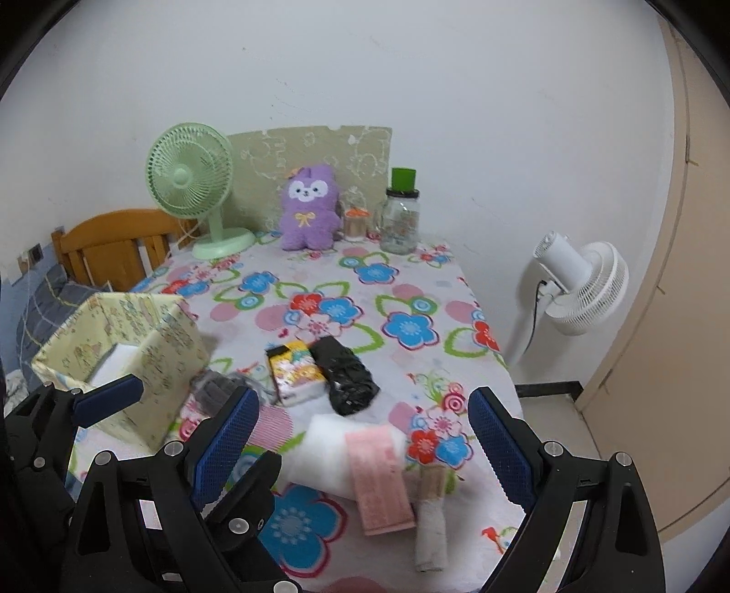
Q1. Of point (x=551, y=386) and point (x=561, y=269), which is a longer way from the camera?
A1. I'd go with point (x=551, y=386).

Q2. how far point (x=236, y=235) from point (x=561, y=269)
In m, please.
A2. Somewhere around 0.83 m.

Q3. Is point (x=208, y=345) nearer the camera than point (x=430, y=242), or is it the reverse?
A3. The closer one is point (x=208, y=345).

Q4. If you measured straight from point (x=336, y=208) to point (x=598, y=263) with a ruler, what would you get? In m, please.
A4. Best guess: 0.69 m.

Q5. Find the depth of point (x=236, y=235). In m, please.
A5. 0.65 m or so.

Q6. Quick one: depth of point (x=598, y=263)? In m, please.
A6. It's about 0.52 m away.

Q7. How far would I have to move to get from point (x=551, y=386) to point (x=430, y=242) in a straight line? In m, please.
A7. About 1.00 m.

Q8. From the camera, how far is point (x=336, y=208)? In m, please.
A8. Estimated at 0.66 m.

